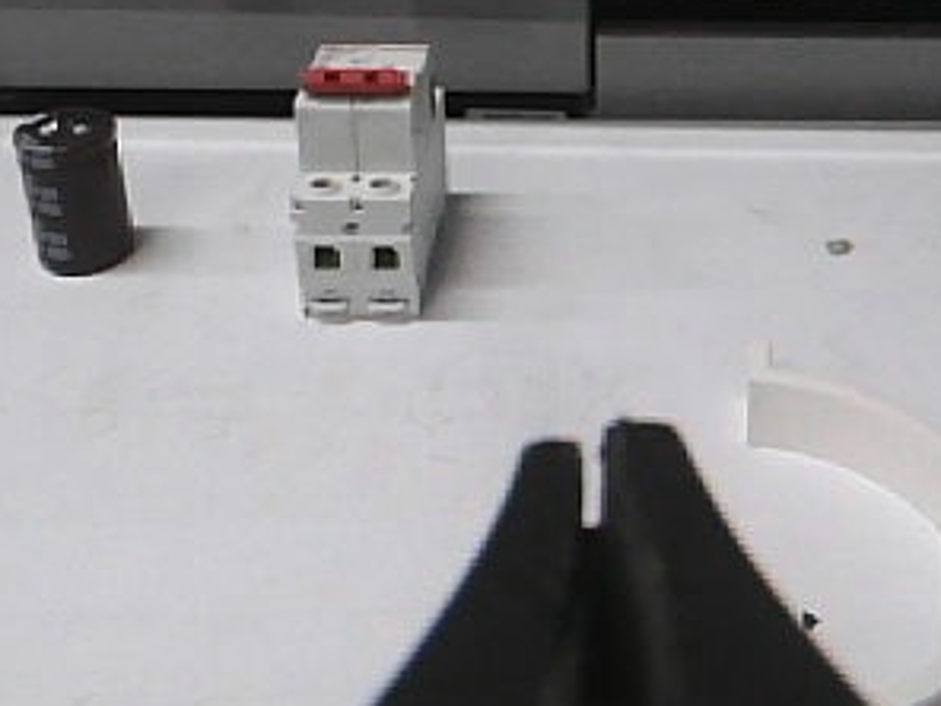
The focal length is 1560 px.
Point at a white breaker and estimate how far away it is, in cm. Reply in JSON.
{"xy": [370, 106], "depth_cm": 46.1}
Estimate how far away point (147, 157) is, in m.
0.570
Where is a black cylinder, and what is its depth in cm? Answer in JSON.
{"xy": [68, 147], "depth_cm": 47.7}
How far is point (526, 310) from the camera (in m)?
0.480
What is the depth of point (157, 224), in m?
0.526
